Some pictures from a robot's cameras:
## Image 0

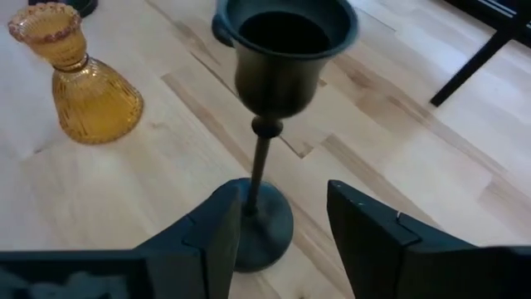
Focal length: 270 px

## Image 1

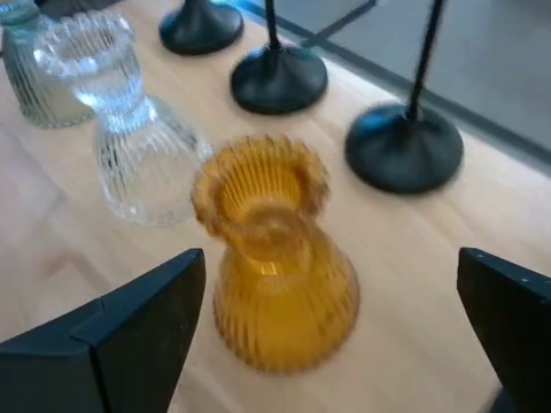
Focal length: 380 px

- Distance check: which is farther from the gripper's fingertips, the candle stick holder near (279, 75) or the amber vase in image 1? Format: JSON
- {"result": "candle stick holder"}
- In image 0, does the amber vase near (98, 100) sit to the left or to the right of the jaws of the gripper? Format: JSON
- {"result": "left"}
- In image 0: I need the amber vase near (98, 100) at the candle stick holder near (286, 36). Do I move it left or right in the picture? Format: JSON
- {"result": "right"}
